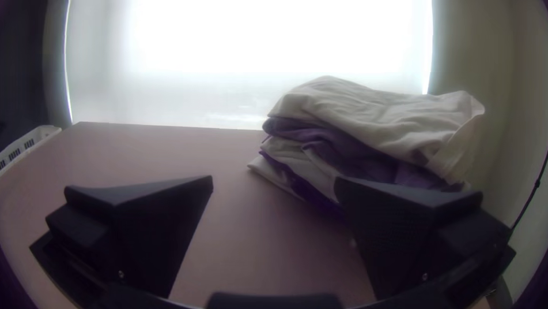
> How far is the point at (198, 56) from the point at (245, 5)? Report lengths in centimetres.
24.6 cm.
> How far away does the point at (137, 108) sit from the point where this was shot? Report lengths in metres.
0.685 m.
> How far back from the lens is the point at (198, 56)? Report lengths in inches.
23.8 in.
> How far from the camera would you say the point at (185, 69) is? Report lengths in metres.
0.624 m.
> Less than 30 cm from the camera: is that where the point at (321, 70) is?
No.
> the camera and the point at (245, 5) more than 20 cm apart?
Yes.
